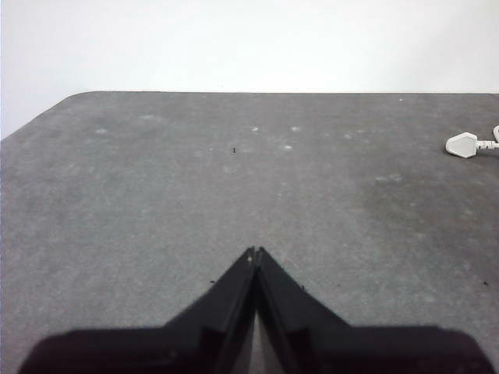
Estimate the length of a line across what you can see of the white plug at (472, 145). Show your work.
Physical size ≈ 3.0 cm
Edge pixels: (470, 133), (475, 155)
Apparent size = √((475 − 470)² + (155 − 133)²) = 23 px
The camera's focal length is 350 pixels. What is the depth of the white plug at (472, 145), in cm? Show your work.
Depth = focal length × physical size ÷ apparent size = 350 × 3.0 ÷ 23 = 45.7 cm
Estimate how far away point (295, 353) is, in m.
0.07
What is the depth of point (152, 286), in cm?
27.5
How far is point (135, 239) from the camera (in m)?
0.32
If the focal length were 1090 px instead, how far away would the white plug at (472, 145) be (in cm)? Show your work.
Depth = focal length × physical size ÷ apparent size = 1090 × 3.0 ÷ 23 = 142.2 cm
